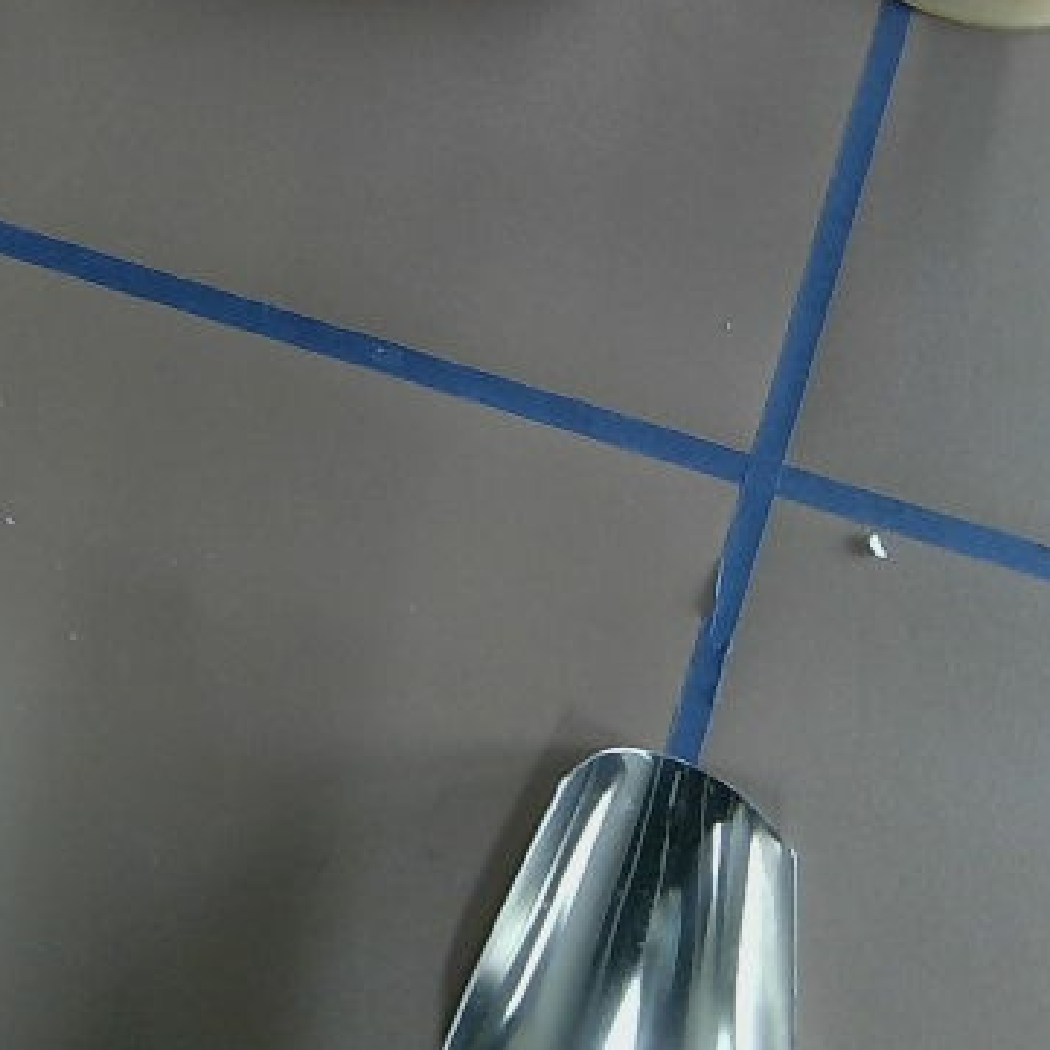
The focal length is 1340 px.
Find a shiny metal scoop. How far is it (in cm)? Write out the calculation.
Pixel: (635, 972)
Endpoints: (495, 927), (792, 927)
Size in the image = 792 - 495 = 297 px
Real size ≈ 8.7 cm
Depth = focal length * real size / size in the image = 1340 * 8.7 / 297 = 39.3 cm
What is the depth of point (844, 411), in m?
0.41
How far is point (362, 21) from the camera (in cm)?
42.8
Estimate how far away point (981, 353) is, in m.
0.41
